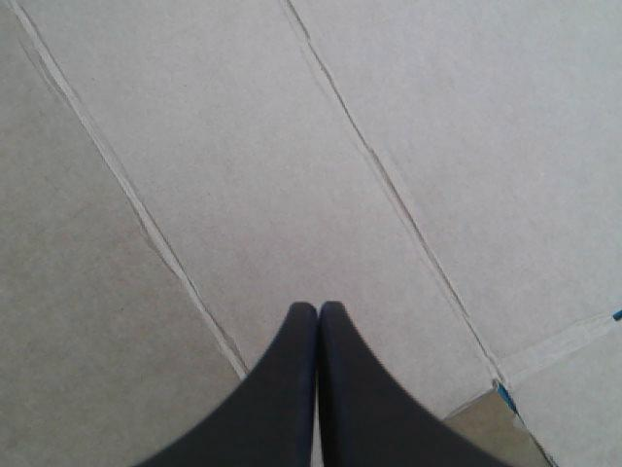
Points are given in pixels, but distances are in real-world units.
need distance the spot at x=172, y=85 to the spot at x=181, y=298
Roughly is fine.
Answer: About 9cm.
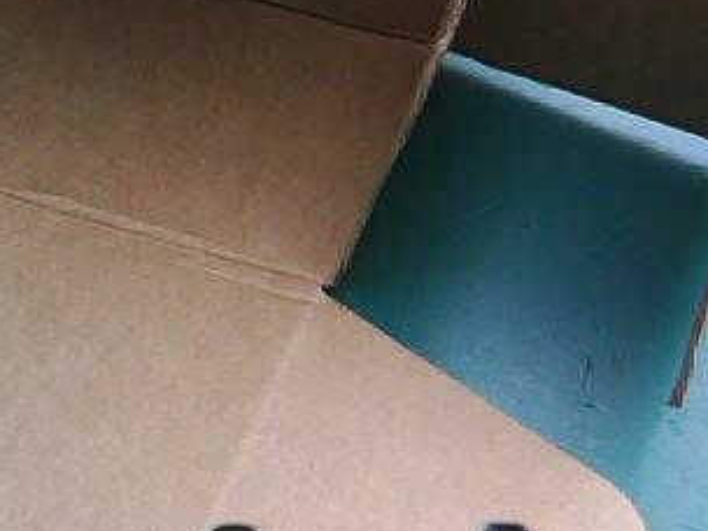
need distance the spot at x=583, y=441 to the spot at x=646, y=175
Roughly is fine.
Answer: About 9cm.
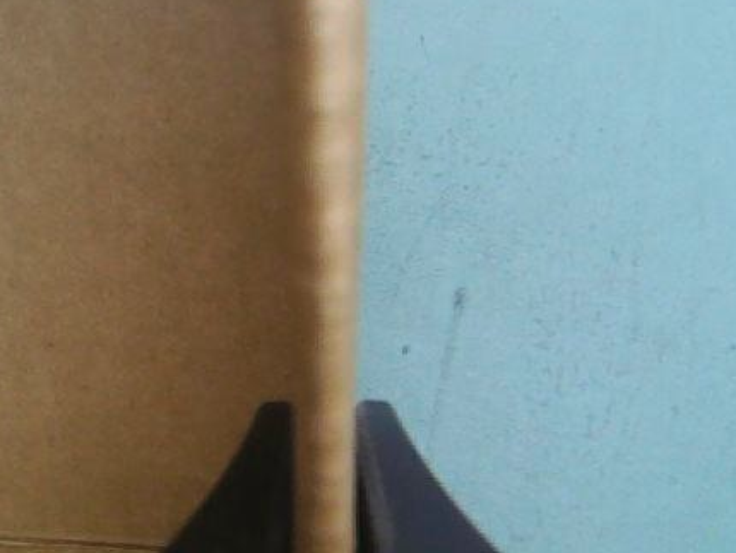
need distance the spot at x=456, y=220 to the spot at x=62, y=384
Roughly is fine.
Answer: About 29cm.
